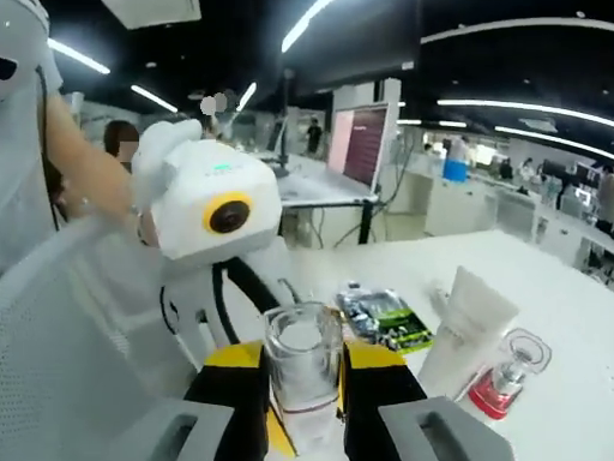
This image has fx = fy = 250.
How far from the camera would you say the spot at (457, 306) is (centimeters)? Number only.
15.2
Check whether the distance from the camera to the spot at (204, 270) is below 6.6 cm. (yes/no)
no
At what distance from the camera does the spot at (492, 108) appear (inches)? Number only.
154.5
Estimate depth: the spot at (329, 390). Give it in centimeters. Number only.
8.6
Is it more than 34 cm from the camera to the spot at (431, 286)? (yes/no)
yes
